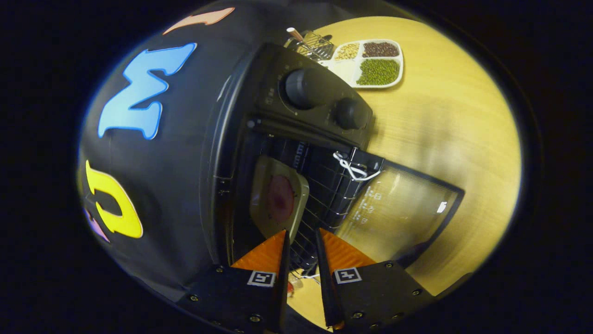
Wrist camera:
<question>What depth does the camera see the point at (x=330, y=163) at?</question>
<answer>The estimated depth of the point at (x=330, y=163) from the camera is 18.3 centimeters.</answer>
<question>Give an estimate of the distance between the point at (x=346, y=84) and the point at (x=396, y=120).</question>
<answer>Between the point at (x=346, y=84) and the point at (x=396, y=120), the distance is 10.0 centimeters.</answer>
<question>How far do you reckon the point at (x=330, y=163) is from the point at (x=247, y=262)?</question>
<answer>distance from the point at (x=330, y=163) to the point at (x=247, y=262) is roughly 15.2 centimeters</answer>
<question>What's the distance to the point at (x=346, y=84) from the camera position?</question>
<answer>The camera depth at the point at (x=346, y=84) is 12.5 centimeters.</answer>
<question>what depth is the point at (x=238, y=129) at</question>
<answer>From the lens, the point at (x=238, y=129) is about 8.4 centimeters away.</answer>
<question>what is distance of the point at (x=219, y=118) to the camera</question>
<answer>The point at (x=219, y=118) lies at roughly 8.1 centimeters from the camera.</answer>
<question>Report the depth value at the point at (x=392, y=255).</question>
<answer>The point at (x=392, y=255) sits 15.5 centimeters from the camera.</answer>
